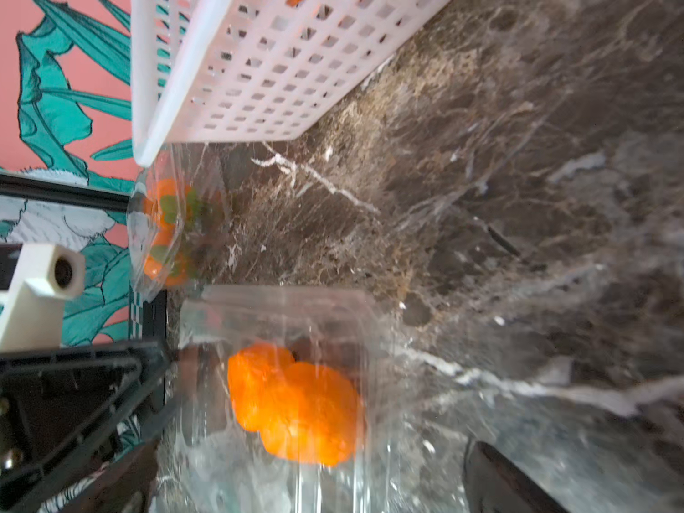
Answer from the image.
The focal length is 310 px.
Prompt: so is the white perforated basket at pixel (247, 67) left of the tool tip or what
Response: yes

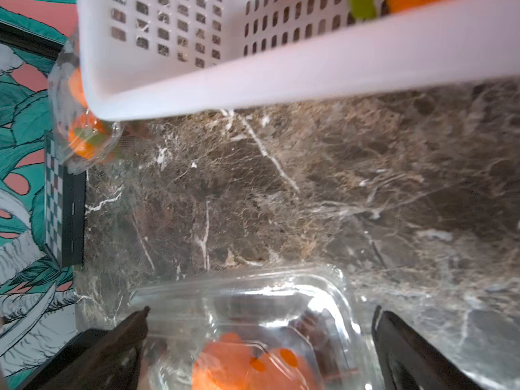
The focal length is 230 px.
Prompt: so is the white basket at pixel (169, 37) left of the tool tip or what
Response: yes

